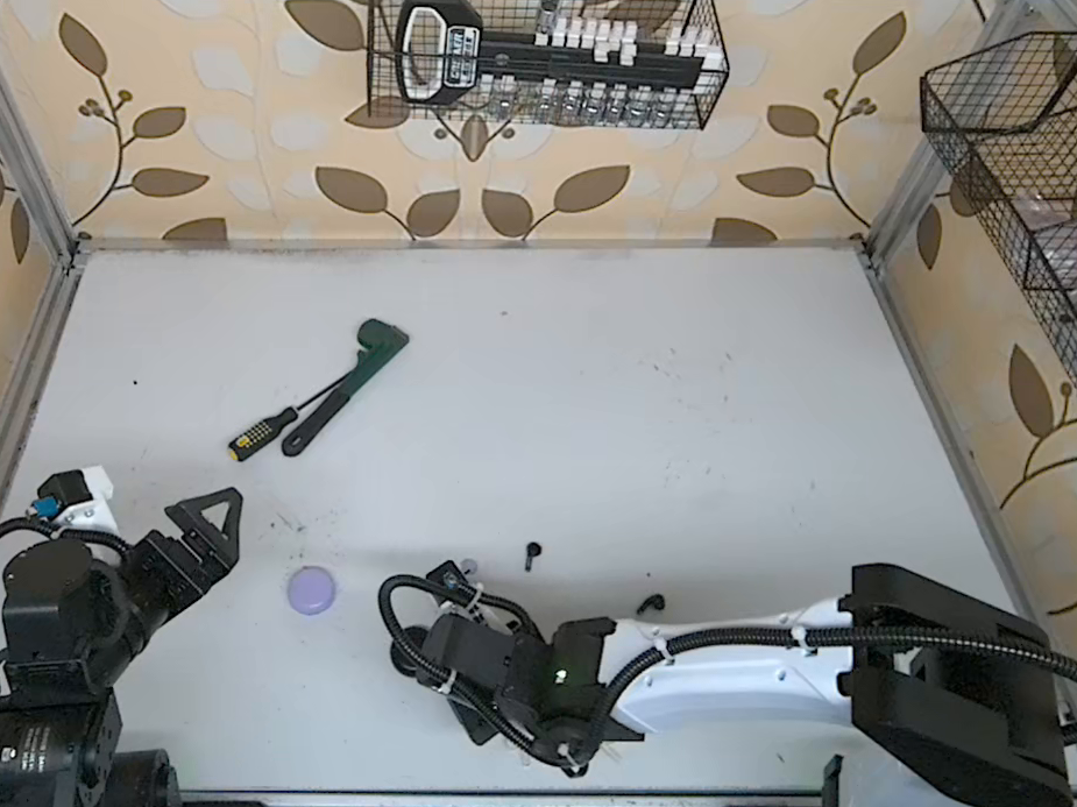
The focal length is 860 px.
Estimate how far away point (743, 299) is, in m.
1.194
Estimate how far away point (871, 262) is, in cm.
123.2
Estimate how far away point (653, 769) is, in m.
0.814
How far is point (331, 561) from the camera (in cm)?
93.2
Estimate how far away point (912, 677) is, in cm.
51.7
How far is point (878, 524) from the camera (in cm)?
95.5
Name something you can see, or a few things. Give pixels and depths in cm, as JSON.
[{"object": "green pipe wrench", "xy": [382, 342], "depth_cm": 109.7}, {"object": "black yellow screwdriver", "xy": [262, 431], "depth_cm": 100.8}]
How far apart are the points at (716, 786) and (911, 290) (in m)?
0.760
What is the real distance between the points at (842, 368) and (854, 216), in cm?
27.1
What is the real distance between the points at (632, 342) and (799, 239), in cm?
33.8
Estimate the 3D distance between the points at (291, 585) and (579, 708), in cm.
40.2
